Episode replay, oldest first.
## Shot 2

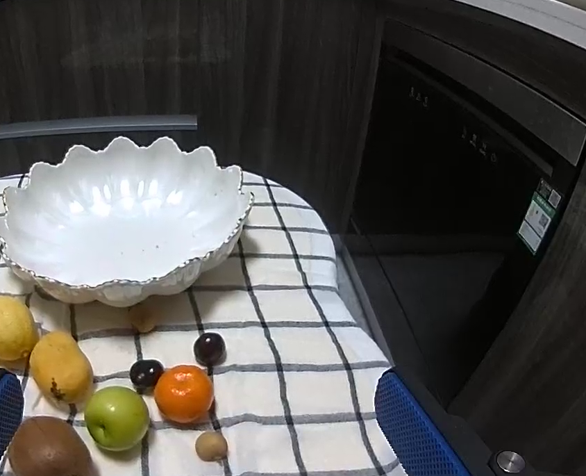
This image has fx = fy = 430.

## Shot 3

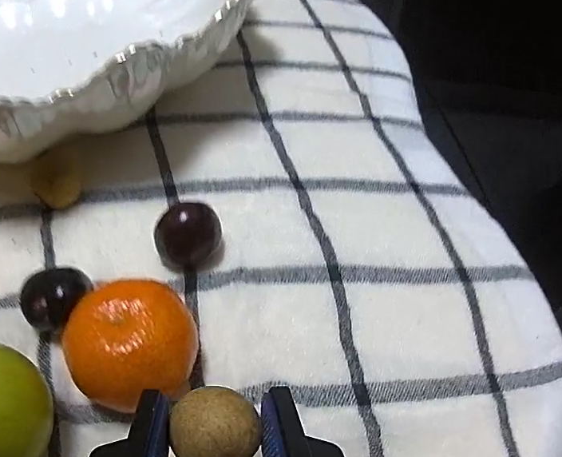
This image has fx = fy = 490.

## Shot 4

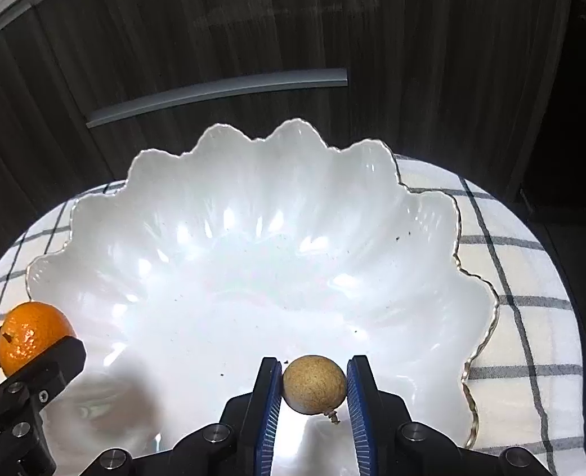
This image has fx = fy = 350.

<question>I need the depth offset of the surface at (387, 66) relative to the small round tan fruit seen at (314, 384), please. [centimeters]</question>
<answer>46.0 cm</answer>
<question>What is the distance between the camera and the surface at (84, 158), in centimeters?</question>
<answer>76.6 cm</answer>
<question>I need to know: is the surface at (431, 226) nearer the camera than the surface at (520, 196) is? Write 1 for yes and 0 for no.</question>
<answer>1</answer>
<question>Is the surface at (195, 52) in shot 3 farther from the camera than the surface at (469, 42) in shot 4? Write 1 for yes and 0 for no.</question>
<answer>0</answer>
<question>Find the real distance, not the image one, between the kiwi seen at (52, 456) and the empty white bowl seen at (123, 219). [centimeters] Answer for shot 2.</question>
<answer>33.6 cm</answer>
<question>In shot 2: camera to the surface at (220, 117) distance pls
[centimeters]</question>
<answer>95.3 cm</answer>
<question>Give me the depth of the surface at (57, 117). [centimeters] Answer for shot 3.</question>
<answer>18.3 cm</answer>
